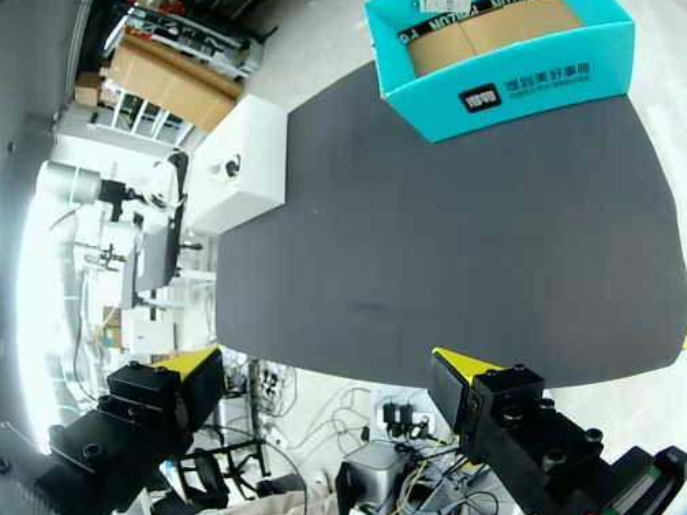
> From this vantage point, how far off is point x=179, y=141?
A) 9.44 meters
B) 4.44 meters
B)
> What is the Euclidean distance between point x=381, y=257 and point x=179, y=141?
A) 5.44 meters
B) 3.73 meters
A)
> Which is nearer to us in this shot, point x=176, y=338 or point x=200, y=340?
A) point x=200, y=340
B) point x=176, y=338
A)
> Which is nearer in depth, point x=381, y=257 or point x=318, y=104?
A) point x=381, y=257
B) point x=318, y=104
A)
